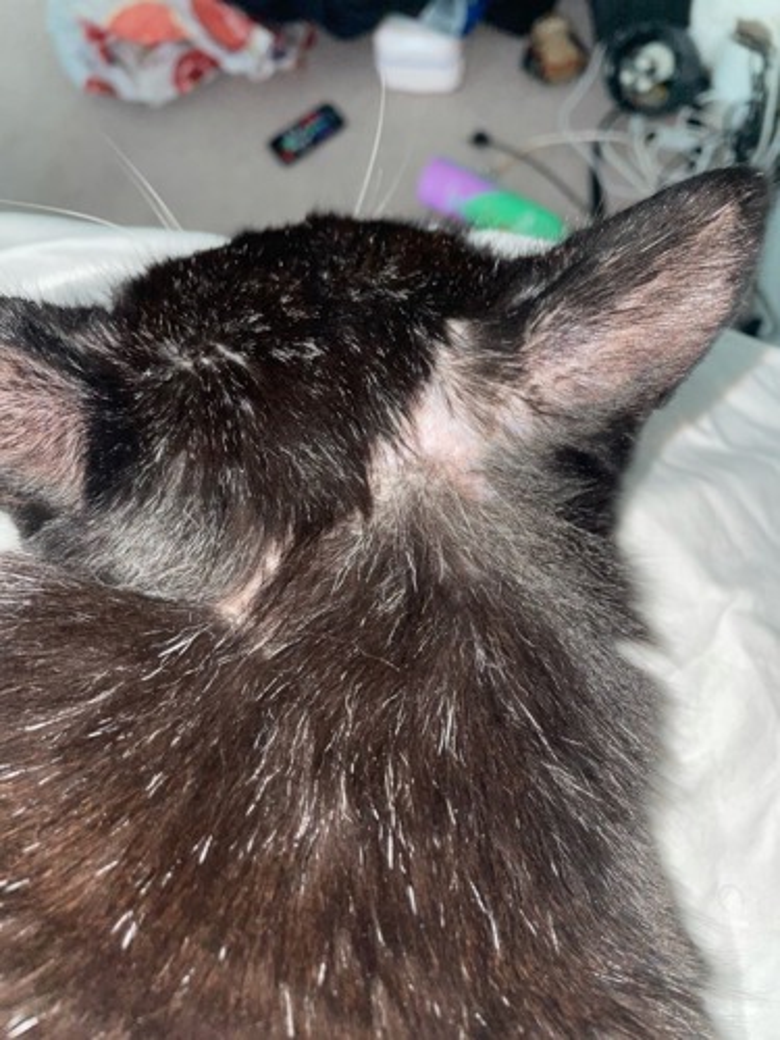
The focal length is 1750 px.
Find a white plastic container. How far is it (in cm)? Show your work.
Pixel: (417, 57)
Opposite edges: (375, 36), (462, 78)
Span in pixels = sqrt((462 - 375)**2 + (78 - 36)**2) = 97 px
Real span ~ 7.8 cm
Depth = focal length * real span / span in pixels = 1750 * 7.8 / 97 = 140.7 cm
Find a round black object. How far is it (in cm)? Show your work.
Pixel: (654, 67)
Opposite edges: (606, 55), (706, 84)
Span in pixels = sqrt((706 - 606)**2 + (84 - 55)**2) = 104 px
Real span ~ 8.2 cm
Depth = focal length * real span / span in pixels = 1750 * 8.2 / 104 = 138.0 cm
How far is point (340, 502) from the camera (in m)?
0.882
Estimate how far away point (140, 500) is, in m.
0.884
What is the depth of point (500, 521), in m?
0.901
